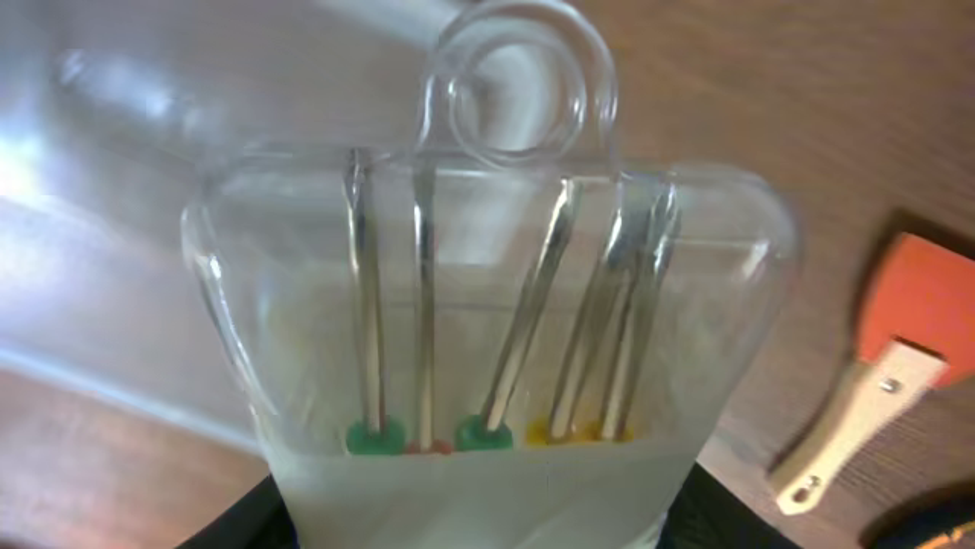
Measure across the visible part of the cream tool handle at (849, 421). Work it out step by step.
Physical size ≈ 12.0 cm
Edges: (776, 497), (919, 349)
Size in the image = sqrt((919 - 776)^2 + (497 - 349)^2) = 206 px
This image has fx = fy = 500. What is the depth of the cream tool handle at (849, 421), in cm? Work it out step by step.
Distance = focal length * physical size / size in the image = 500 * 12.0 / 206 = 29.1 cm
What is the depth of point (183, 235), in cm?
27.8
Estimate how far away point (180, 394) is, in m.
0.314
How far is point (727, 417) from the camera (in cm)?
30.6
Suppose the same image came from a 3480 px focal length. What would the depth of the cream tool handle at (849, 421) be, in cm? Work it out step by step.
Distance = focal length * physical size / size in the image = 3480 * 12.0 / 206 = 202.7 cm
